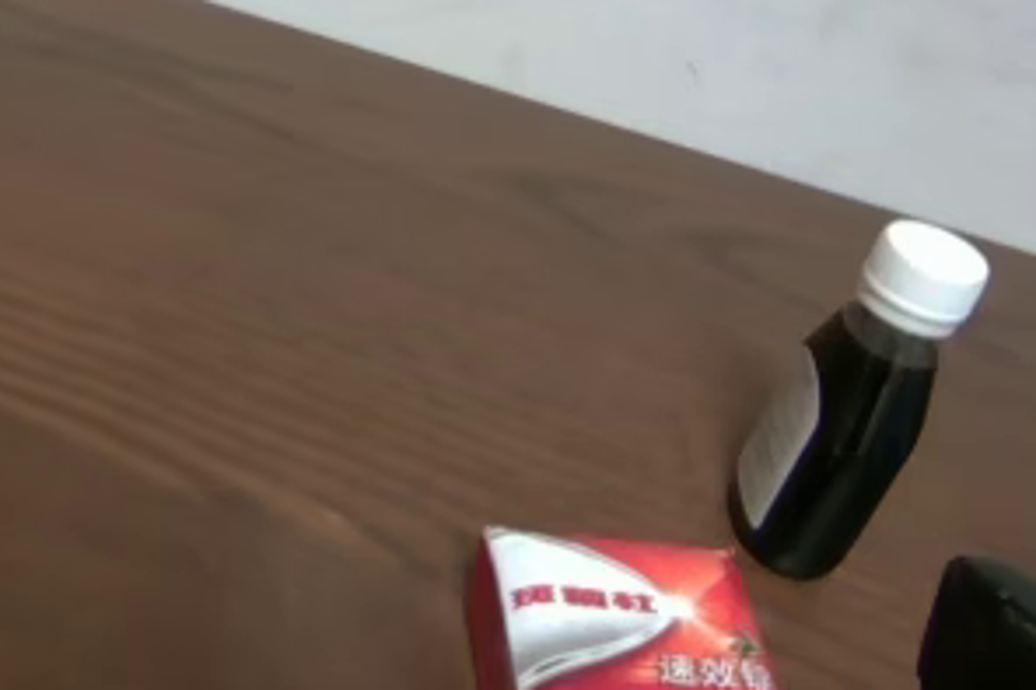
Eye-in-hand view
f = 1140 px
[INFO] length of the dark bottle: 115 millimeters
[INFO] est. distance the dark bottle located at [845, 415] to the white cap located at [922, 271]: 48 millimeters
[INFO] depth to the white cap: 308 millimeters
